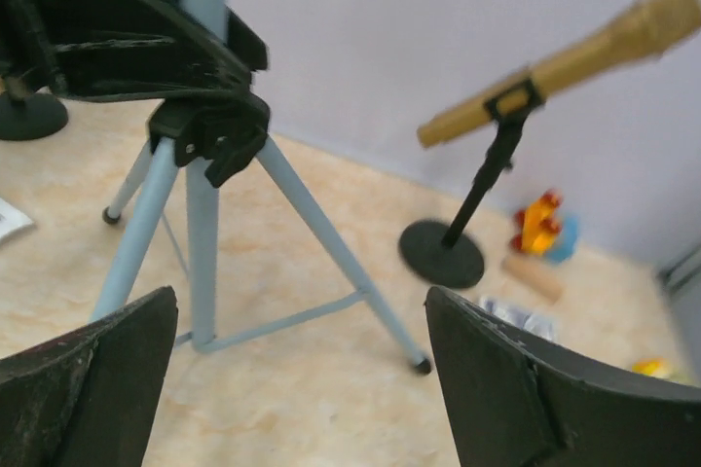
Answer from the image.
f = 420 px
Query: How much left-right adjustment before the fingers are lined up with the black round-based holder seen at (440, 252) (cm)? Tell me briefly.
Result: I'd say 16.4cm right.
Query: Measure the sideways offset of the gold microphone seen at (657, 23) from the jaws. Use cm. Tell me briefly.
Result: Should be 25.9cm right.
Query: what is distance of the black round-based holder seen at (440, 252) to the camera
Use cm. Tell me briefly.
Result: Somewhere near 52.5cm.
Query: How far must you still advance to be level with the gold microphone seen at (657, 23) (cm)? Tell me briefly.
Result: The gold microphone seen at (657, 23) is 23.7cm ahead.
